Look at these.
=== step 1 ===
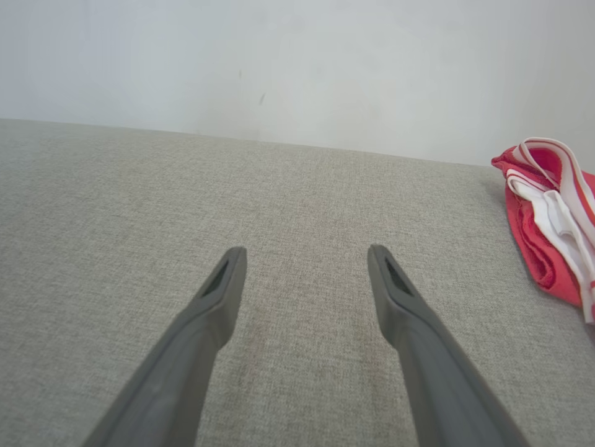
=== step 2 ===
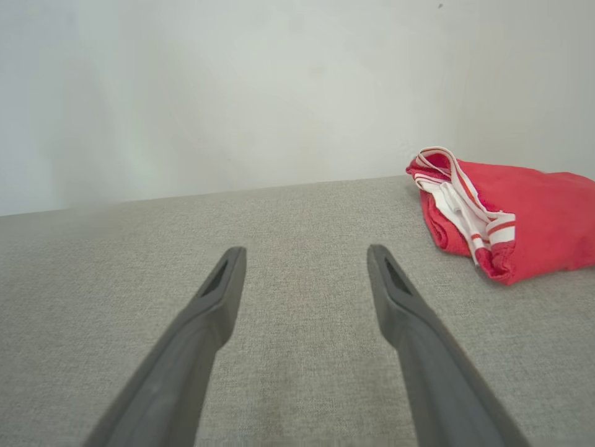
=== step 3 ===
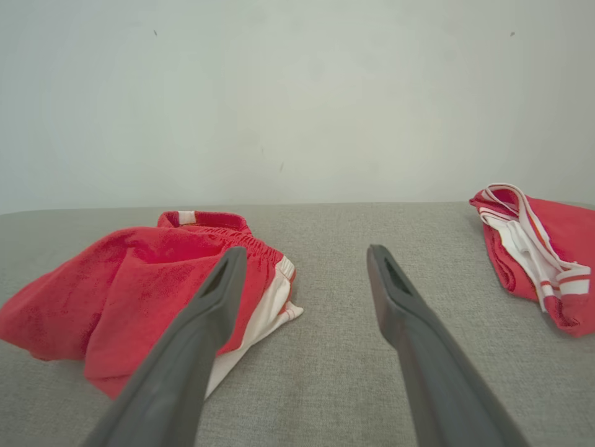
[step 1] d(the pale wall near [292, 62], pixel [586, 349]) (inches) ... 18
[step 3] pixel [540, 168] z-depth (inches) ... 20
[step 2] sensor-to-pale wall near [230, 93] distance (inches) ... 21
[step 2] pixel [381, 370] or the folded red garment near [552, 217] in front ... pixel [381, 370]
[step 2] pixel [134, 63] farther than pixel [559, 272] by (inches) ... 12
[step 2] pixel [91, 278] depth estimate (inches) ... 10
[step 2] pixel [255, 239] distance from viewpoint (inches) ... 11
